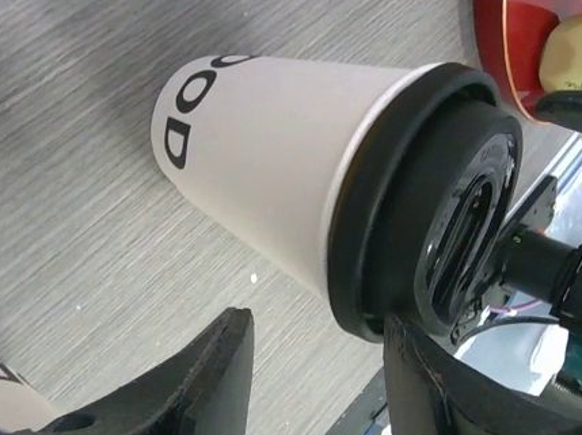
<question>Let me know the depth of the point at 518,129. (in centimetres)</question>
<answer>15.6 cm</answer>
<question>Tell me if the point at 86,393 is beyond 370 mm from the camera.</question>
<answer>Nope</answer>
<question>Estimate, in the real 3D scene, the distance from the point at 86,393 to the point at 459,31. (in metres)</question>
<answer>0.304 m</answer>
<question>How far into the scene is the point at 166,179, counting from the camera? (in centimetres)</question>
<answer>23.2 cm</answer>
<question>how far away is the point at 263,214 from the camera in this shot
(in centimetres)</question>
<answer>16.3 cm</answer>
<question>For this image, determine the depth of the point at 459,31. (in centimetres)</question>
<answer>34.7 cm</answer>
